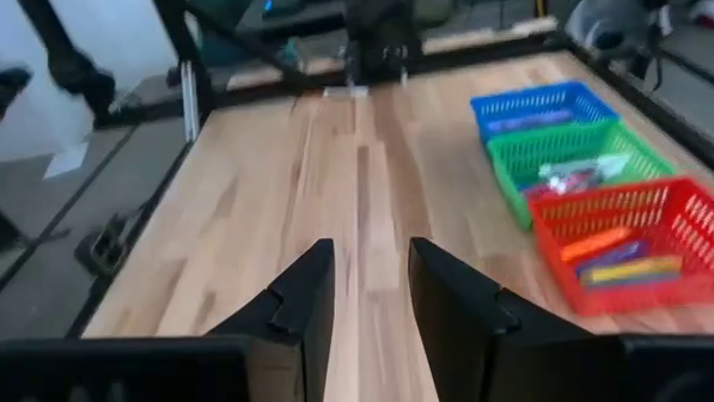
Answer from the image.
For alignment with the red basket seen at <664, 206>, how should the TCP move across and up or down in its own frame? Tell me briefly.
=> The gripper should go 12.1 inches right and 3.7 inches down.
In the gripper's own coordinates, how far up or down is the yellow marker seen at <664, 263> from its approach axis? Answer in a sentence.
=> The up/down move of the end effector in its own frame that lines it up with the yellow marker seen at <664, 263> is 5.2 inches down.
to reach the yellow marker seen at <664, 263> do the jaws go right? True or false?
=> true
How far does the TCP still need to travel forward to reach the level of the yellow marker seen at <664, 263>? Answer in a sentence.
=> The approach depth from the fingertips to the yellow marker seen at <664, 263> is about 8.3 inches.
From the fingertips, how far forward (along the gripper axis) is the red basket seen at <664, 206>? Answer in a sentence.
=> The gripper's remaining advance to be level with the red basket seen at <664, 206> is 10.0 inches.
